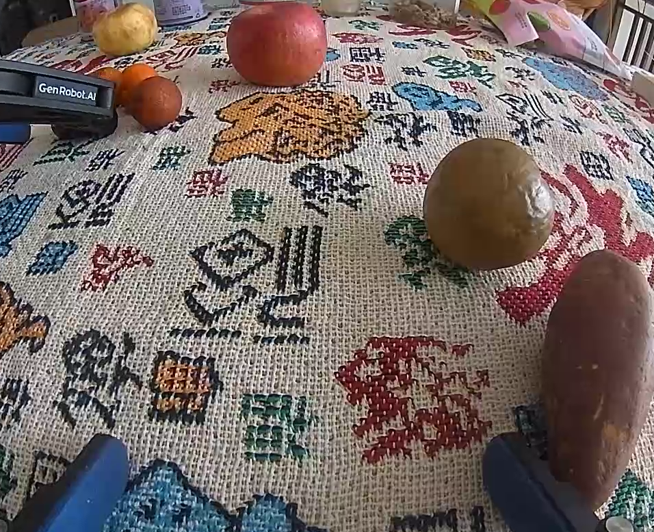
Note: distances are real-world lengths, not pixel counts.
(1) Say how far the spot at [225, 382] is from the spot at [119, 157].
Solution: 0.152 meters
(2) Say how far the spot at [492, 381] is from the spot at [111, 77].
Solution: 0.277 meters
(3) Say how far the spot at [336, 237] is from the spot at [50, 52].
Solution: 0.521 meters
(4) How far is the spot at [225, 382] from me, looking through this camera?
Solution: 0.117 meters
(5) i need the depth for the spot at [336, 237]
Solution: 0.160 meters
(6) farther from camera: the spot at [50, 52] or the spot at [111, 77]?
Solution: the spot at [50, 52]
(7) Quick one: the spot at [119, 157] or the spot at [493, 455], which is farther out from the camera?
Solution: the spot at [119, 157]
